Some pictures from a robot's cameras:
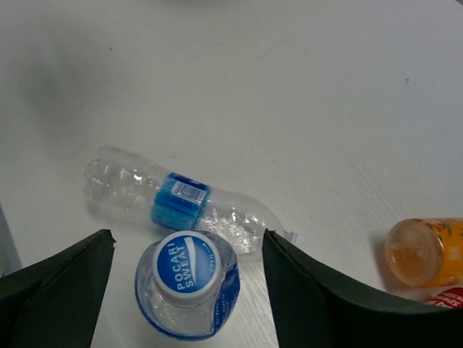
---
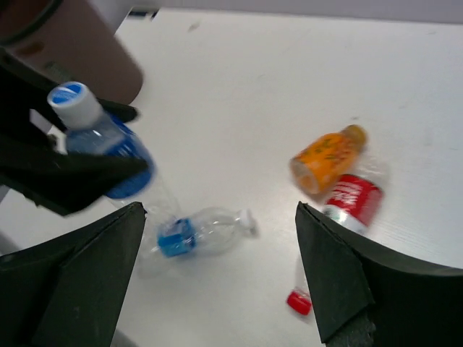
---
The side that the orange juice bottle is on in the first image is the right.
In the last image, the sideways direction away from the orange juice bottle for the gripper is left.
